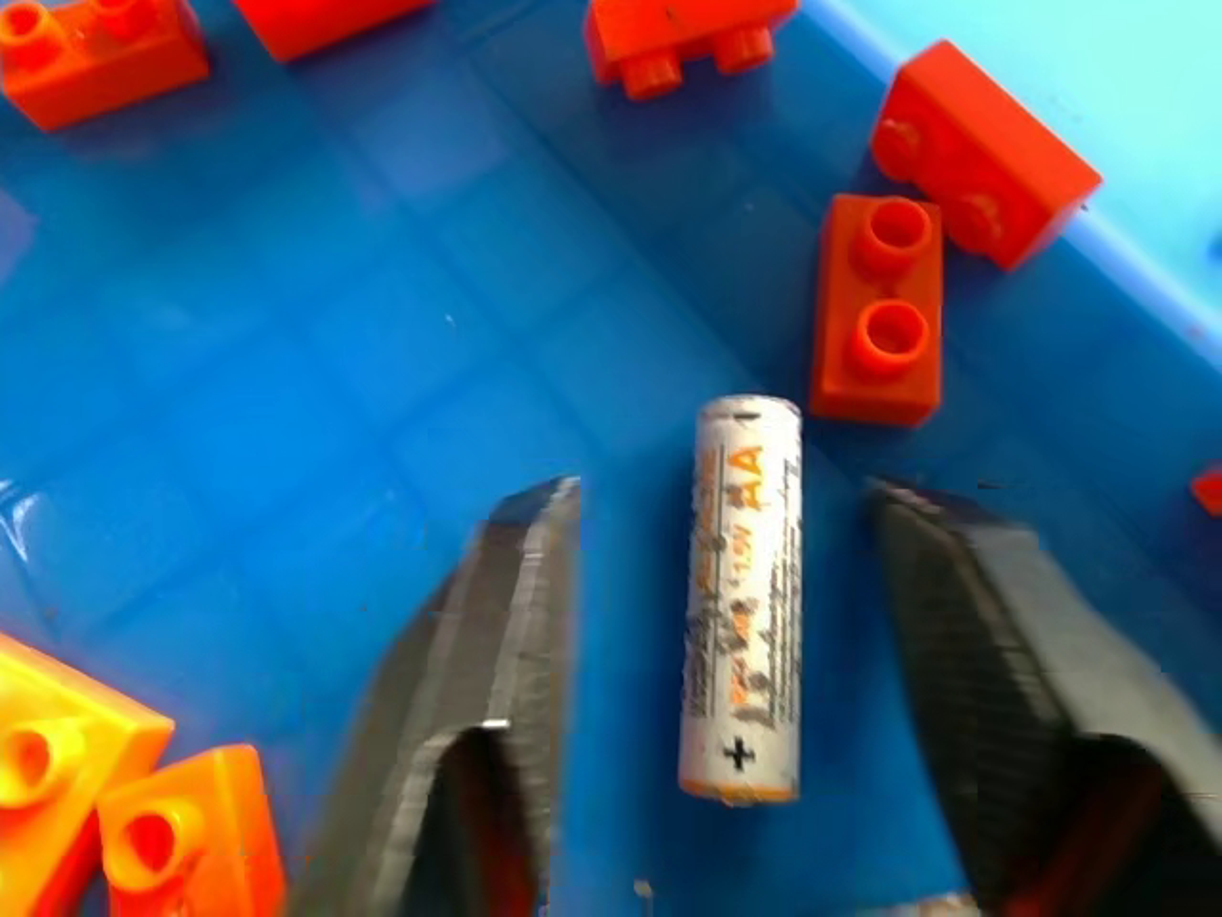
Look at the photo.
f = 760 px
### What's the end-to-end length of the silver battery?
0.051 m

### Tell me the width of the silver battery in the real world.
0.014 m

### Depth of the silver battery from the viewer?
0.094 m

